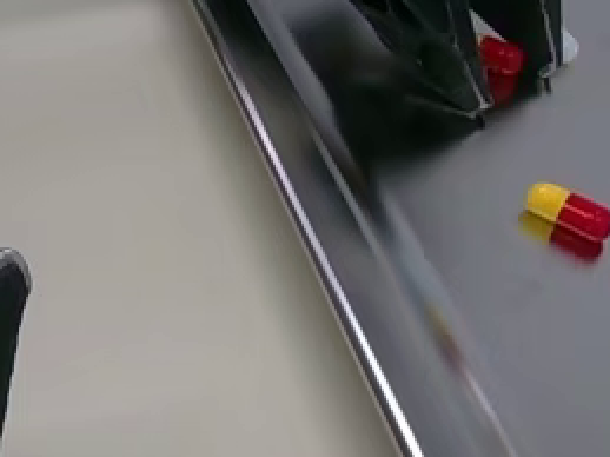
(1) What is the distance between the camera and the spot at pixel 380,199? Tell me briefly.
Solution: From the viewpoint of this photo, the spot at pixel 380,199 is 19.5 centimeters away.
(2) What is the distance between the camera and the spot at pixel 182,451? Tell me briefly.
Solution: From the viewpoint of this photo, the spot at pixel 182,451 is 14.9 centimeters away.
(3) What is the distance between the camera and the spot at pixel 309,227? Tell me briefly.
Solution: From the viewpoint of this photo, the spot at pixel 309,227 is 16.4 centimeters away.
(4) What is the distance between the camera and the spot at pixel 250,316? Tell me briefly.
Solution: From the viewpoint of this photo, the spot at pixel 250,316 is 17.1 centimeters away.
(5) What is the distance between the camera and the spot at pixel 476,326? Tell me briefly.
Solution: From the viewpoint of this photo, the spot at pixel 476,326 is 17.3 centimeters away.
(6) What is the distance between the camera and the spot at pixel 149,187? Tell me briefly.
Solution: From the viewpoint of this photo, the spot at pixel 149,187 is 19.3 centimeters away.
